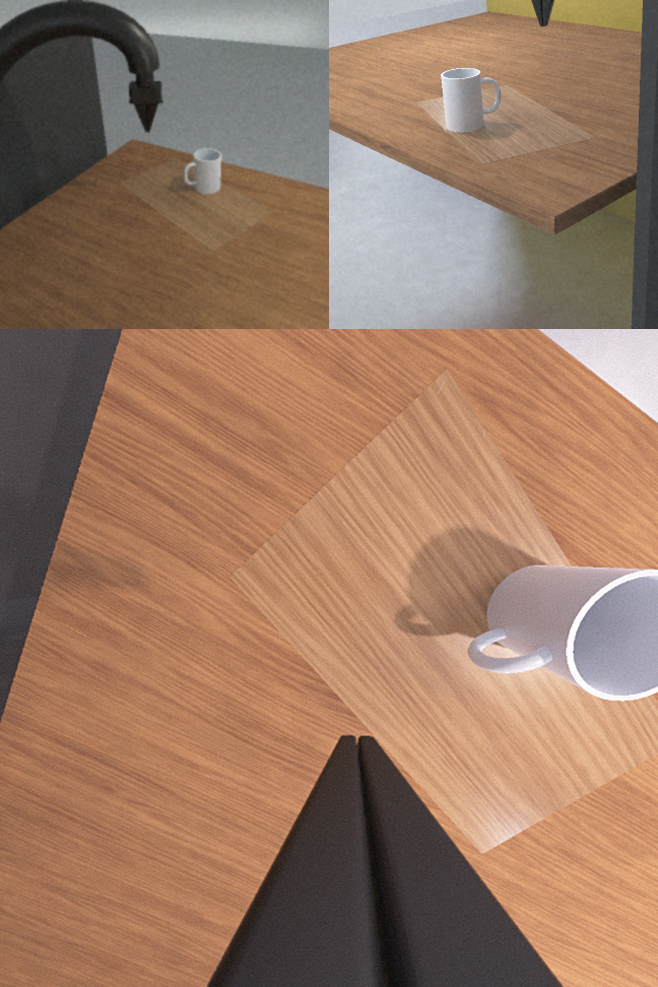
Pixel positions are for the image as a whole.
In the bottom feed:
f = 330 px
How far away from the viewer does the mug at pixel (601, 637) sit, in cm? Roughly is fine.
Roughly 25cm.
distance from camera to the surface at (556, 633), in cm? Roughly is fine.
The surface at (556, 633) sits about 19cm away.
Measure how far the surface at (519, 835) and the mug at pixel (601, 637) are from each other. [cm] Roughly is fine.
Roughly 23cm in a straight line.
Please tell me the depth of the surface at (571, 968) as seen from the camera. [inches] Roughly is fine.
Somewhere near 16in.
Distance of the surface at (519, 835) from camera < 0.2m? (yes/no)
no
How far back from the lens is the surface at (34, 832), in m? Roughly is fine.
I'd say 0.37m.
